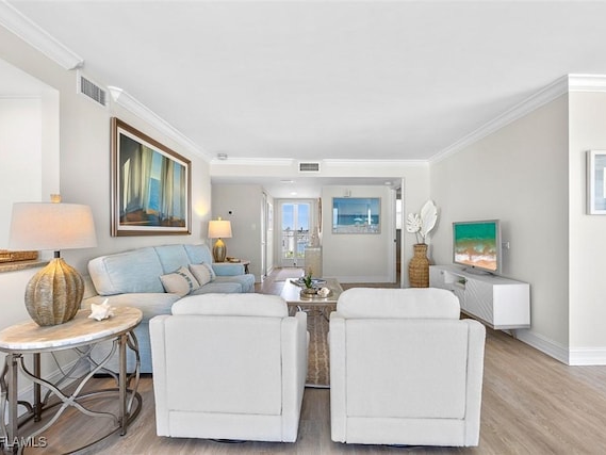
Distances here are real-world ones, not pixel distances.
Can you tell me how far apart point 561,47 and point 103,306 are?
3.53 m

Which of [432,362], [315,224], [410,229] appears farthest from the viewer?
[315,224]

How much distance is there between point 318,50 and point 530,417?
2.84 meters

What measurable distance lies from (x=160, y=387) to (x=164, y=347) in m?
0.23

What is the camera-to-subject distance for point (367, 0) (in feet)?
5.89

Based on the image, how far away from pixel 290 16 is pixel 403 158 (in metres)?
4.19

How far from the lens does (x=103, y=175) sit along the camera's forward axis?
2.97m

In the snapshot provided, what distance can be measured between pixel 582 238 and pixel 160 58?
3.78 metres

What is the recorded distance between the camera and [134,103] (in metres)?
3.35

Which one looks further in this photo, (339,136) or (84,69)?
(339,136)

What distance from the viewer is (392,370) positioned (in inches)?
62.5

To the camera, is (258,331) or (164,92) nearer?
(258,331)

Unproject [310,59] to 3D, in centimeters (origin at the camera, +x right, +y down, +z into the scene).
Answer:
(6, -127, 242)

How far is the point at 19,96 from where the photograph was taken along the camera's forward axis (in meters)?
2.36

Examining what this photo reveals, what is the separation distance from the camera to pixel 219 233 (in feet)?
18.0

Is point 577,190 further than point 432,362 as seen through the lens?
Yes

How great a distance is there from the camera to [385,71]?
2.60 metres

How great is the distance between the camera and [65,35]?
2198mm

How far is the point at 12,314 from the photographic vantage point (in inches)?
82.2

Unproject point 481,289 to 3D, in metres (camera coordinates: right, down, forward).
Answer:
(1.92, 0.66, 3.35)

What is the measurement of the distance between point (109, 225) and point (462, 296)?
154 inches

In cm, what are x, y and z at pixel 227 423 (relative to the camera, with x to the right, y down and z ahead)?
(-39, 103, 169)

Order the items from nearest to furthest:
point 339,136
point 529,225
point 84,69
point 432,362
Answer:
point 432,362 < point 84,69 < point 529,225 < point 339,136
